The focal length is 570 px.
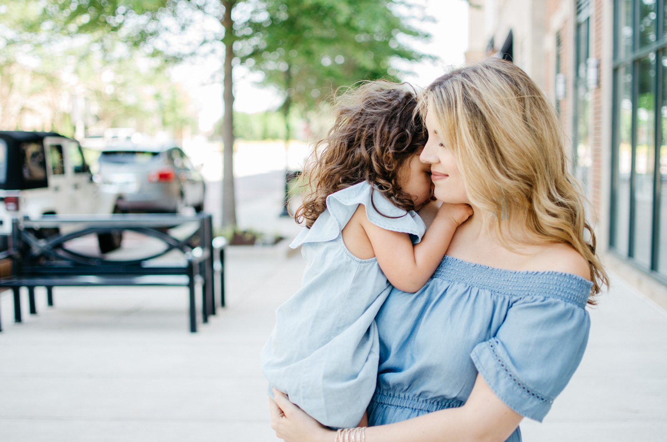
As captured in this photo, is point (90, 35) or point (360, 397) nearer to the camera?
point (360, 397)

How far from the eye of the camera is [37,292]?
7.08 m

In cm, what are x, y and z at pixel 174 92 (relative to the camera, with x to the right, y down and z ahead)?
(-967, -784, 3491)

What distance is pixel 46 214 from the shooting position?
27.1 feet

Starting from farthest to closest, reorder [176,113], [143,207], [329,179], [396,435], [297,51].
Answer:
[176,113] > [143,207] > [297,51] > [329,179] > [396,435]

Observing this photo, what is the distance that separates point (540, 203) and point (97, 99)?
136ft

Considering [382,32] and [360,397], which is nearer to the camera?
[360,397]

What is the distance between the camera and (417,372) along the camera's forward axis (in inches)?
57.1

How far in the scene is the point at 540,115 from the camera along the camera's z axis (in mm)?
1373

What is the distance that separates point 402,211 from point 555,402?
2703mm

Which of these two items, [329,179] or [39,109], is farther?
[39,109]

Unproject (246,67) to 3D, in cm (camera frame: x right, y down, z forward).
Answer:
(-172, -306, 1140)

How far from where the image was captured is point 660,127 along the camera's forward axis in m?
5.87

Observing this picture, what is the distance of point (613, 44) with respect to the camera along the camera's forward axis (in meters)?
7.32

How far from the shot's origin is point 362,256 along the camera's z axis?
1.58 metres

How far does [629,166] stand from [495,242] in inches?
251

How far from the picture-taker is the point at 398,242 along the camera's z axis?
1.55 metres

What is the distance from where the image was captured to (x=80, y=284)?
5406 millimetres

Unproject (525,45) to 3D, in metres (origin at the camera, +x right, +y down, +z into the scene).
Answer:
(4.16, -3.80, 12.37)

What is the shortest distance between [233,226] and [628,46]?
6.86 meters

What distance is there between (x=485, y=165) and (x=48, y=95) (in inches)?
1416

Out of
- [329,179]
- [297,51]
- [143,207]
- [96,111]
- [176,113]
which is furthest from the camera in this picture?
[176,113]

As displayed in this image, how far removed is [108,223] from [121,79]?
1385 inches
